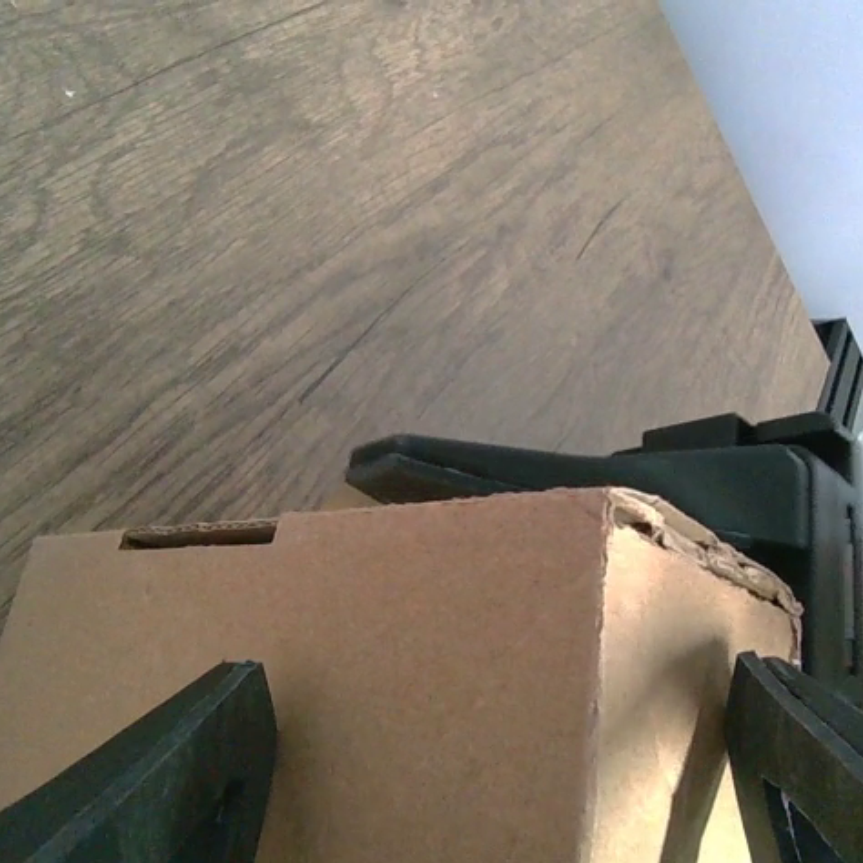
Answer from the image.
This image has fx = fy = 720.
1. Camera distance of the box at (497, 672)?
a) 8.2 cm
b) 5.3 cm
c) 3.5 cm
a) 8.2 cm
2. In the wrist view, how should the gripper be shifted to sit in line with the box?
left by 0.0 cm and up by 1.3 cm
